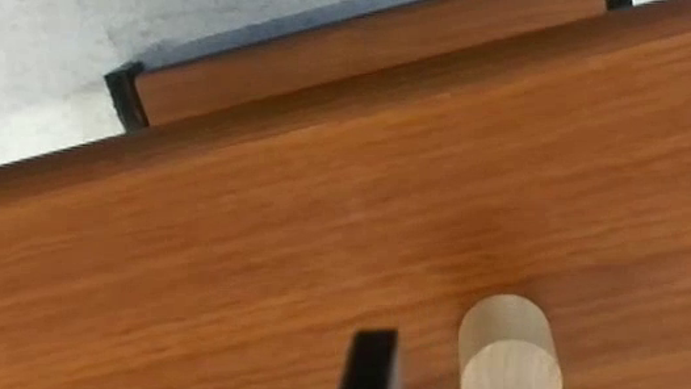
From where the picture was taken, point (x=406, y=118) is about 28.0 centimetres away.
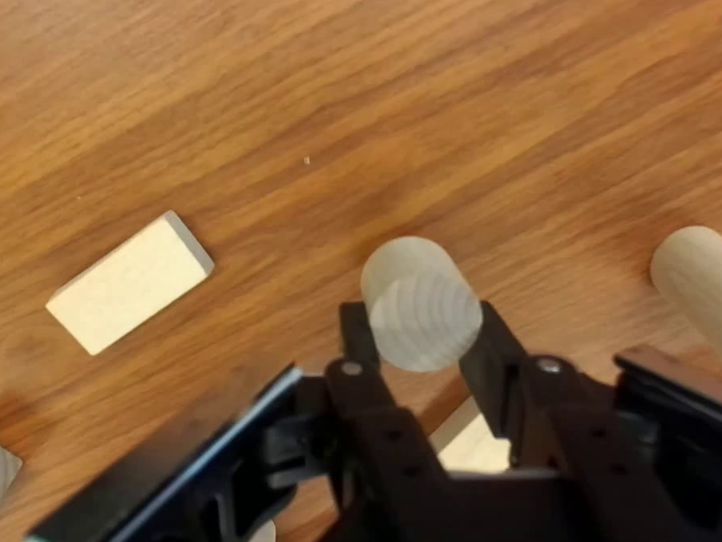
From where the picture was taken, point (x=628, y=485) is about 8.8 centimetres away.
